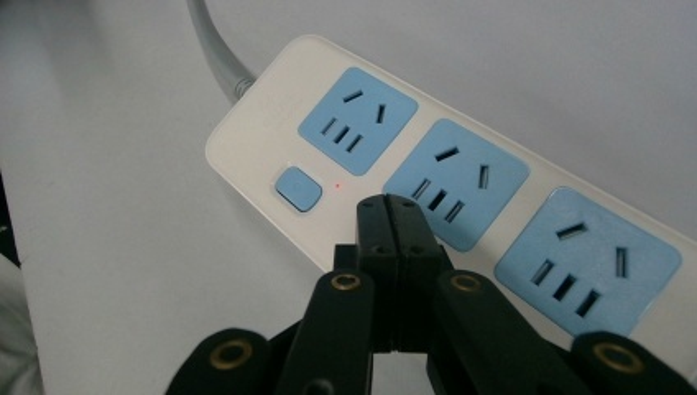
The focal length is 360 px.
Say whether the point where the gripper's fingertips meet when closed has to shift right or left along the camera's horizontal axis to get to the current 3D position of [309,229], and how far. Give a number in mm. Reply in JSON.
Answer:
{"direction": "left", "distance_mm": 22}

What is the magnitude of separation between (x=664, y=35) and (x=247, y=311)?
0.647 ft

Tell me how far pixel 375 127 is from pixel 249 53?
11.1cm

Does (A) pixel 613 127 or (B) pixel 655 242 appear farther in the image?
(A) pixel 613 127

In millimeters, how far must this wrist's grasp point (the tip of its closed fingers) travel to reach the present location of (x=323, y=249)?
21

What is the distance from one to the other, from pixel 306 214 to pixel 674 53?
0.488 ft

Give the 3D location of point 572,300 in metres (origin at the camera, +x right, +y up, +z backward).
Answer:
(0.060, -0.027, -0.094)

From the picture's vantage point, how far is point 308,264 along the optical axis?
0.489 feet

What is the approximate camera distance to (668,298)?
0.09 meters

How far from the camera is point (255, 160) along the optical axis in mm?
137

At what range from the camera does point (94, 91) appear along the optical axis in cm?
22.6

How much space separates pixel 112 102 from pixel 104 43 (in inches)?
2.13

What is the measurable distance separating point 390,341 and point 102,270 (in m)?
0.17

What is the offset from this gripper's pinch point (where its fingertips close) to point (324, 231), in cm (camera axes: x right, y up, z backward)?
(-1.7, -0.5, -0.8)

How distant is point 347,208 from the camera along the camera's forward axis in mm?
120

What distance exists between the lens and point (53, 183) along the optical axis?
21.1cm

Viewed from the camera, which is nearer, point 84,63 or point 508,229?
point 508,229

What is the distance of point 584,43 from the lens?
0.471 feet

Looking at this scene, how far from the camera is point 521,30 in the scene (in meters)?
0.15

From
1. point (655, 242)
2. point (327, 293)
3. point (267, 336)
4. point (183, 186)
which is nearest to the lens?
point (327, 293)

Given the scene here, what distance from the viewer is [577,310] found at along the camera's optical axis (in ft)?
0.31

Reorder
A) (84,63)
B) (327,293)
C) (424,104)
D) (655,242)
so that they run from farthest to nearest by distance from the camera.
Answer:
(84,63) → (424,104) → (655,242) → (327,293)

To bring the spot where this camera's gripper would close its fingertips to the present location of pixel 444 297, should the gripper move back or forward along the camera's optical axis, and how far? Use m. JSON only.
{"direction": "back", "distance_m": 0.047}

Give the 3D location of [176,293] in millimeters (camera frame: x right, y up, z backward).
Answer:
(-78, -44, -163)

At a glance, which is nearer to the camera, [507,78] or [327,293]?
[327,293]

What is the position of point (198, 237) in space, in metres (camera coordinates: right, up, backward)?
(-0.071, -0.019, -0.169)

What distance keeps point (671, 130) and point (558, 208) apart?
64mm
